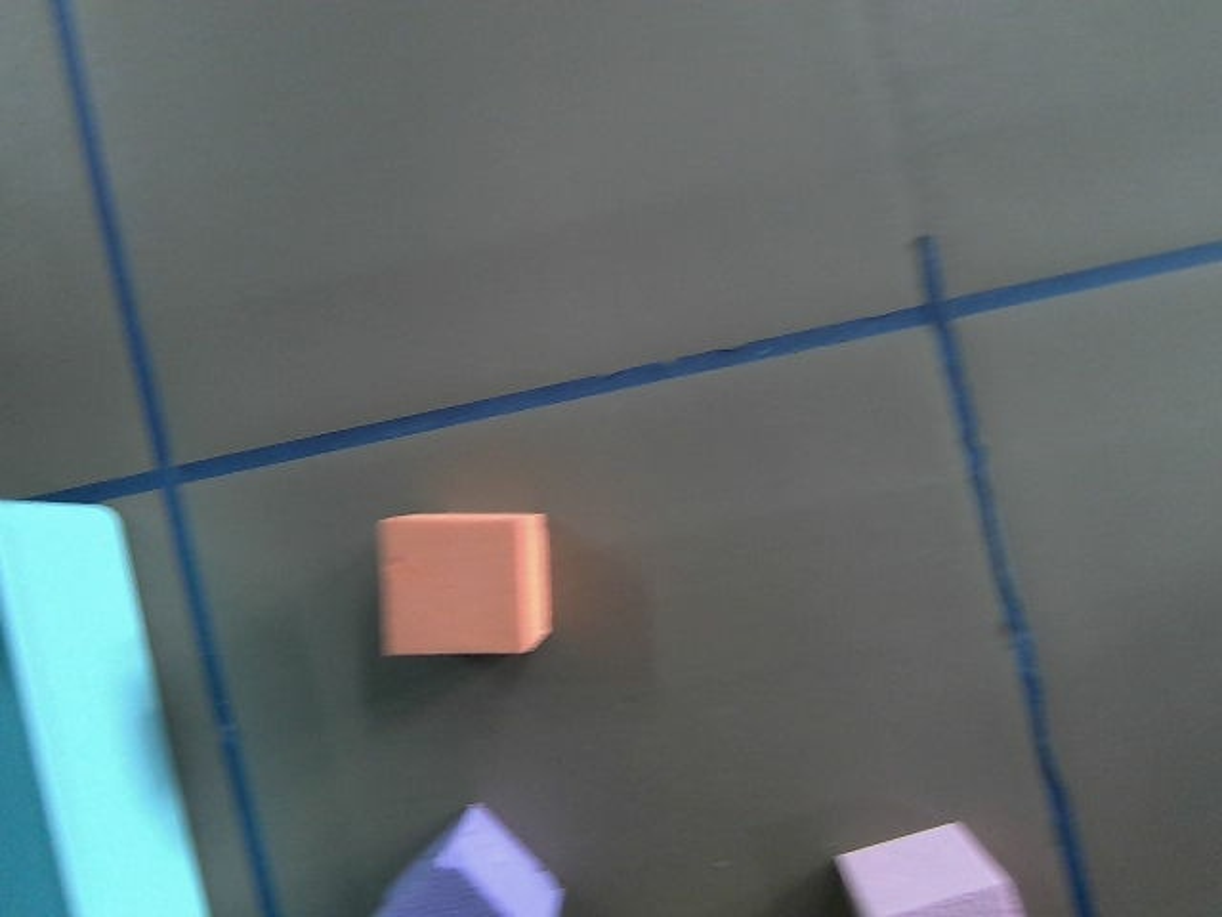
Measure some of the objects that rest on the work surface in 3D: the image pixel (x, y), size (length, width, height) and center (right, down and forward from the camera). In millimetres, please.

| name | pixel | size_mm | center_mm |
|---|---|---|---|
| orange cube | [451, 583] | [68, 59, 68] | [-63, 55, 413] |

